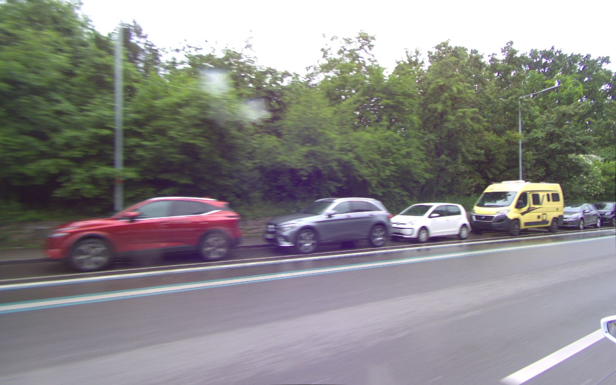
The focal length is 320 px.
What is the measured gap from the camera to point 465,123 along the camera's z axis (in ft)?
57.1

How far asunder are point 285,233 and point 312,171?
620 cm

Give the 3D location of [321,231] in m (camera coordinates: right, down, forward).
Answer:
(0.36, 1.08, 9.62)

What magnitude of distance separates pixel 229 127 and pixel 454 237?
9.56 metres

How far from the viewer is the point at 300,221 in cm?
928

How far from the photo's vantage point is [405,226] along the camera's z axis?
11968 millimetres

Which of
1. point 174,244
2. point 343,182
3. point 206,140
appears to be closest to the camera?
point 174,244

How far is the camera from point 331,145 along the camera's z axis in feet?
43.0

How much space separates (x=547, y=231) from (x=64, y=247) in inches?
727

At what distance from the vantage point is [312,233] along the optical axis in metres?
9.57

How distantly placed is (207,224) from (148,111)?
5.61 meters

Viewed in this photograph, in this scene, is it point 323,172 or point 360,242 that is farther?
point 323,172

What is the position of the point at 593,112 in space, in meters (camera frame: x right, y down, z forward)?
(45.14, -12.63, 50.37)

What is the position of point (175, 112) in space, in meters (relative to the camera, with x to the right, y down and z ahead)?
(-4.45, -2.62, 10.46)

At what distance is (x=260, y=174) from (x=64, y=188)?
7823 millimetres

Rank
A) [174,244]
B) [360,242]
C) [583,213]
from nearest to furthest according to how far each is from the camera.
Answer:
1. [174,244]
2. [360,242]
3. [583,213]

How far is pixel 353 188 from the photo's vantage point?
1673 centimetres

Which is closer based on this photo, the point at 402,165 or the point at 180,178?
the point at 180,178

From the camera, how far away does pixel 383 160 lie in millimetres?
15881

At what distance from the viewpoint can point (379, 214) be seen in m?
10.9

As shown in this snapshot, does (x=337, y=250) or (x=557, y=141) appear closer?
(x=337, y=250)

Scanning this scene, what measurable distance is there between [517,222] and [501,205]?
117cm

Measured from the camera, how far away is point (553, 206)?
1648 cm
